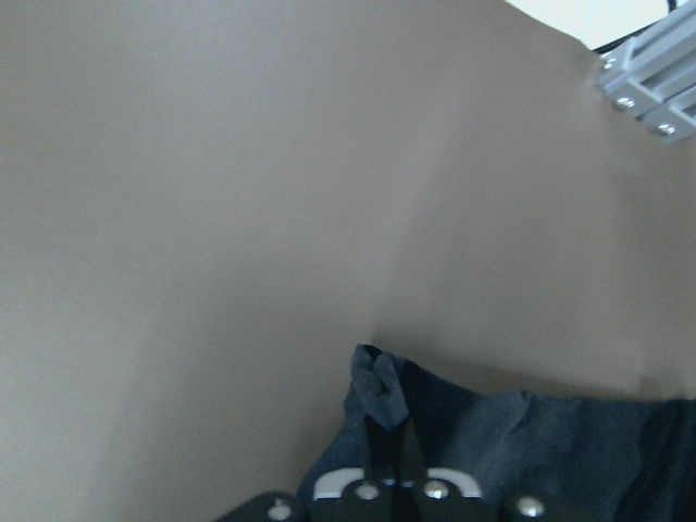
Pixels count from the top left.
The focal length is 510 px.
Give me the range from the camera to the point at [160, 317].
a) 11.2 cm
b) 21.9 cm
b) 21.9 cm
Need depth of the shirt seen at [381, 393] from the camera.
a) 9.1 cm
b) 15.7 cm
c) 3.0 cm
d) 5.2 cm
b) 15.7 cm
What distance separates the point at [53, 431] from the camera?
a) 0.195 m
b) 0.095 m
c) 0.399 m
a) 0.195 m
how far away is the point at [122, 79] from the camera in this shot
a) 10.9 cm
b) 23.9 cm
b) 23.9 cm
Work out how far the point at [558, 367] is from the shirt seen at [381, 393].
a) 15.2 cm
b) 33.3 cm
a) 15.2 cm
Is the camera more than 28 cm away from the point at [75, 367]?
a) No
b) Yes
a) No
